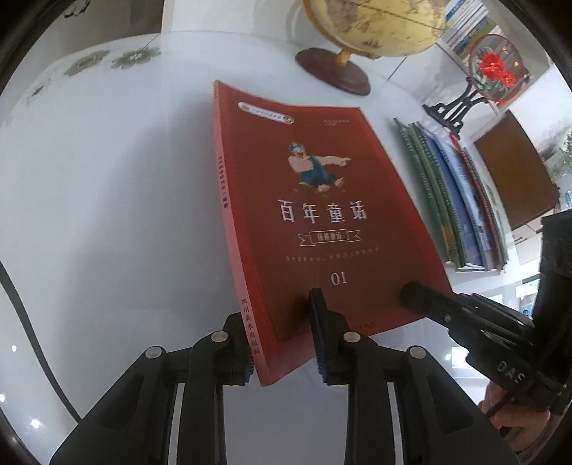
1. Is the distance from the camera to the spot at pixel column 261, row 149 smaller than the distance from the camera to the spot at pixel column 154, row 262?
No.
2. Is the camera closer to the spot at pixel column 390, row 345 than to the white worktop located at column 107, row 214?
No.
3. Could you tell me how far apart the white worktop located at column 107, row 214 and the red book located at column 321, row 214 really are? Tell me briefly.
~14.5 cm
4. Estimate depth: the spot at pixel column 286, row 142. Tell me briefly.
Depth: 16.3 cm.
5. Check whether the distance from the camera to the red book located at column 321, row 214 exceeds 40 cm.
No.
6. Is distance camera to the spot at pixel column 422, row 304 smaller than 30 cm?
Yes.
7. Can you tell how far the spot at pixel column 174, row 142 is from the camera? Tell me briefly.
I'd say 14.3 cm.
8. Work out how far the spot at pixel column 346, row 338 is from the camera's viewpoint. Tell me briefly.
Maybe 7.4 cm.
